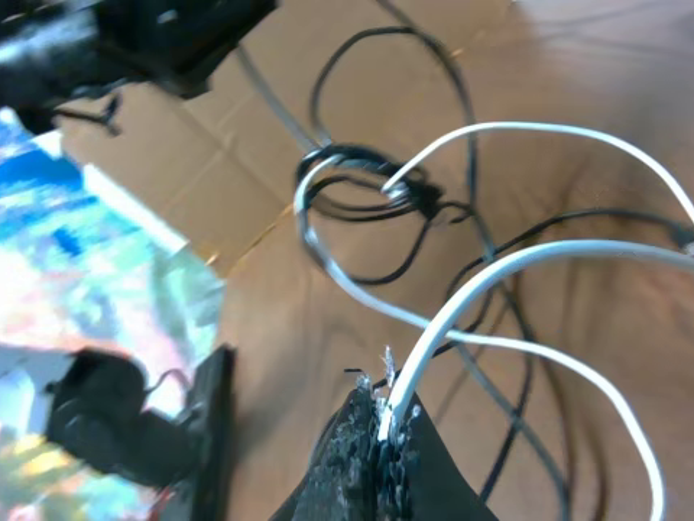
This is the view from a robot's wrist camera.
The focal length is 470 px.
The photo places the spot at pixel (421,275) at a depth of 18.2 in.
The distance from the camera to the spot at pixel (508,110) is 22.4 in.
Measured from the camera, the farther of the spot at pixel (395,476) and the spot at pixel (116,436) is the spot at pixel (116,436).
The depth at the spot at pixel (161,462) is 17.8 in.
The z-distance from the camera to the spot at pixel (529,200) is 16.3 in.
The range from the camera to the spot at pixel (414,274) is 18.6 in.
